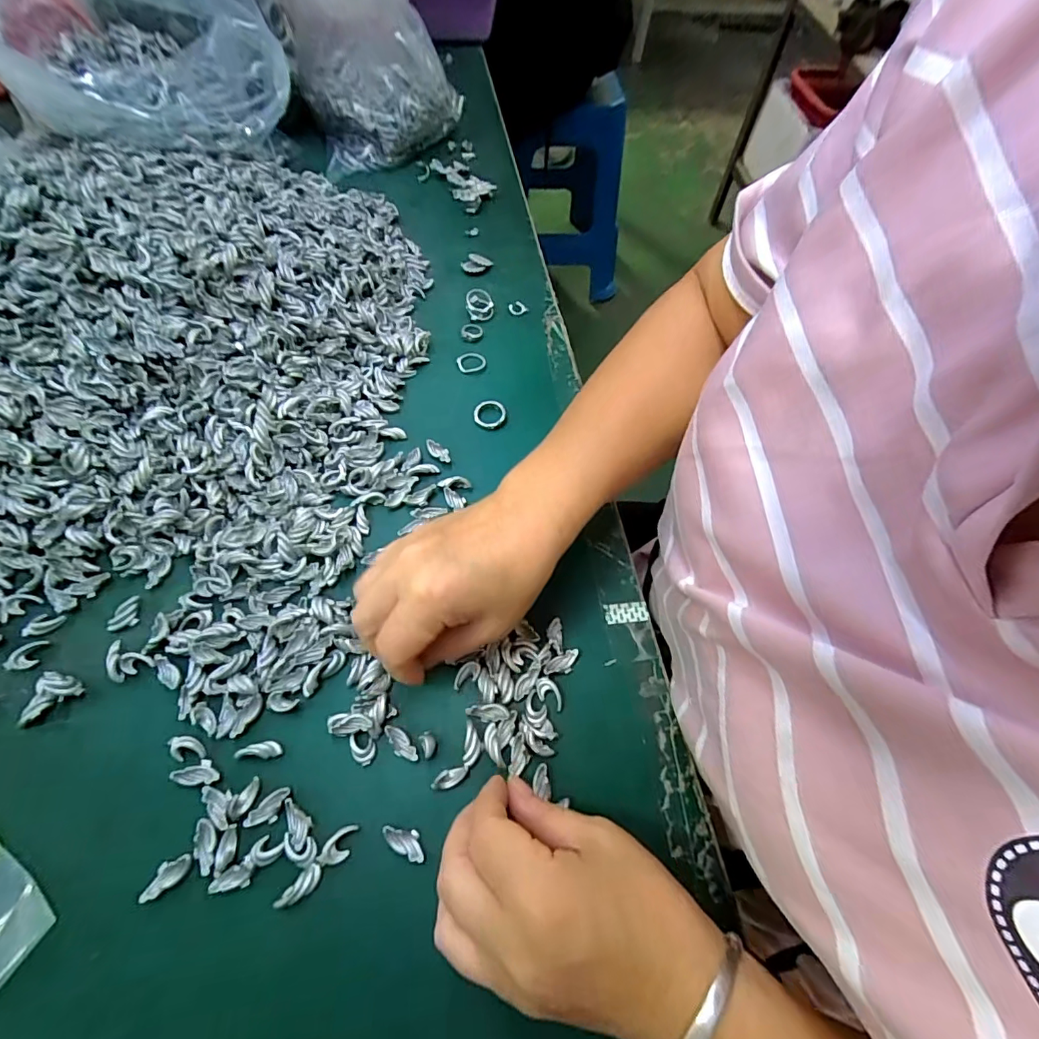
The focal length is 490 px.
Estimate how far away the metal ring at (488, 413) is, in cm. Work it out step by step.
Edge pixels: (472, 415), (507, 415)
Physical size: about 2.7 cm
Size in the image = 507 - 472 = 35 px
Distance = focal length * physical size / size in the image = 490 * 2.7 / 35 = 37.8 cm
